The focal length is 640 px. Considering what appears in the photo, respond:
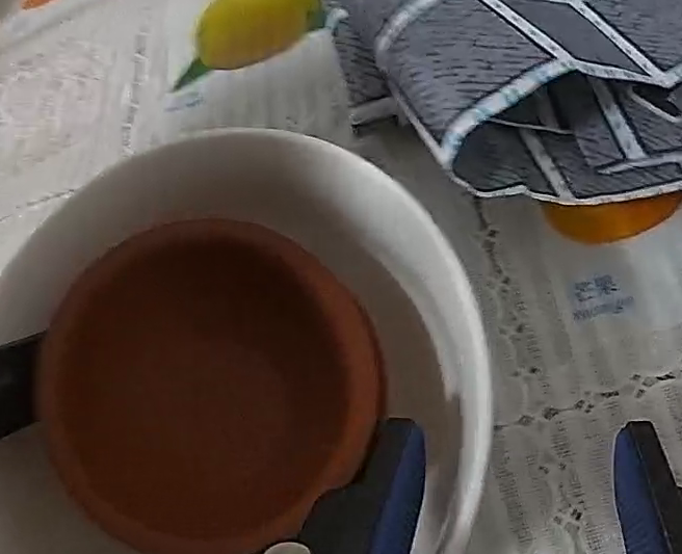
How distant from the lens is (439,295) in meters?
0.116

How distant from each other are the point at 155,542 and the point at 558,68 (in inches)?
4.98

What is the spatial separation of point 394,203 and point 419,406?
1.58 inches

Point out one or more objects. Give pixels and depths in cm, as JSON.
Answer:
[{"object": "brown clay bowl", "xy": [209, 379], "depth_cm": 13.6}, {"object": "white bowl", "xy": [323, 182], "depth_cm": 13.4}]

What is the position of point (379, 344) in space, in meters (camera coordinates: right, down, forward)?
(0.008, 0.014, 0.130)

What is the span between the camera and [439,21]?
5.69 inches

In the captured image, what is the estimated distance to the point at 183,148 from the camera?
0.475 feet

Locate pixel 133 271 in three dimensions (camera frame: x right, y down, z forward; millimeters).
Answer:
(-47, -1, 138)

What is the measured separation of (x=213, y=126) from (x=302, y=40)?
0.049 metres

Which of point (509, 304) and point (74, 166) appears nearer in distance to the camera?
point (509, 304)

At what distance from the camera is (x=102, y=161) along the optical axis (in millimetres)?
239

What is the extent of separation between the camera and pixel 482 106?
127mm

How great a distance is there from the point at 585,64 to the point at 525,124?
0.030 m

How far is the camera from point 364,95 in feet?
0.612

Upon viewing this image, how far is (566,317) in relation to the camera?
16.0 cm

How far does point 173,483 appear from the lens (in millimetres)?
124

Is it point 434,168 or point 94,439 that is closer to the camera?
point 94,439
